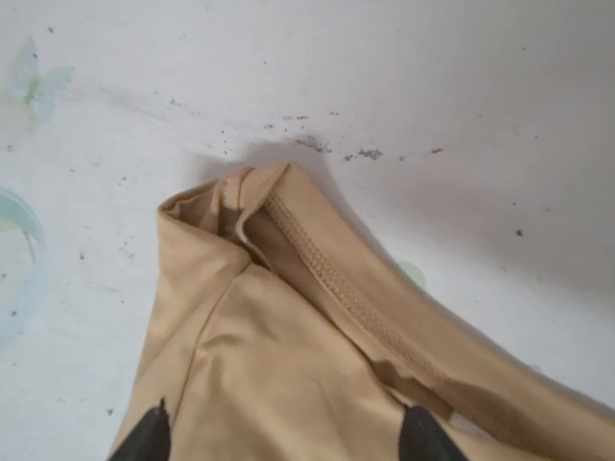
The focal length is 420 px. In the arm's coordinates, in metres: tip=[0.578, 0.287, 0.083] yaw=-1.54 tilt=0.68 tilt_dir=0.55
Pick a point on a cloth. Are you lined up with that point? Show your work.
Cloth: at (282, 346)
Spot straight below the gripper: (346, 357)
Error right in the image ≈ -0.024 m
Error up in the image ≈ 0.002 m
Image right, in the arm's axes = (cos(yaw), sin(yaw)) = (cos(-1.54), sin(-1.54)) = (0.031, -1.000)
Image up, in the arm's axes = (-sin(yaw), cos(yaw)) = (1.000, 0.031)
Move = error right × image right + error up × image up = -0.024 × (0.031, -1.000) + 0.002 × (1.000, 0.031) = (0.001, 0.024) m
Target = tip + move = (0.578, 0.287) + (0.001, 0.024) = (0.579, 0.311) m
Distance to move = √(0.001² + 0.024²) = 0.024 m
Lined up (within 0.02 m)? 0.024 ≥ 0.02, so no
